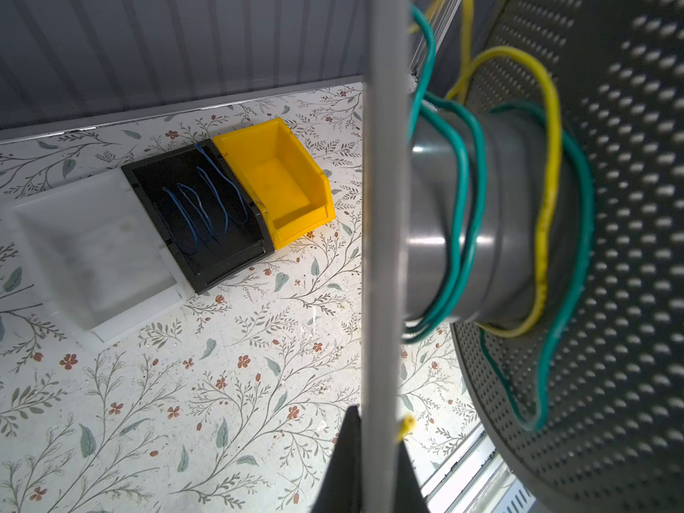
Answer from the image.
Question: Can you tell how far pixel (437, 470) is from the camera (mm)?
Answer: I'd estimate 414 mm.

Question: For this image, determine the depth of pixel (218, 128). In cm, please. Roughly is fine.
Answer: Close to 56 cm.

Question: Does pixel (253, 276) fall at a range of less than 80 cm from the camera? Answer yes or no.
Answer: Yes

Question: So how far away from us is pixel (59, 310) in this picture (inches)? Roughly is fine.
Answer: Around 13 in.

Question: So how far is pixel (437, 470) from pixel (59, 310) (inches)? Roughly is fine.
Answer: I'd say 20 in.

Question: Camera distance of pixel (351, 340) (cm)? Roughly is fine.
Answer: Somewhere near 46 cm.

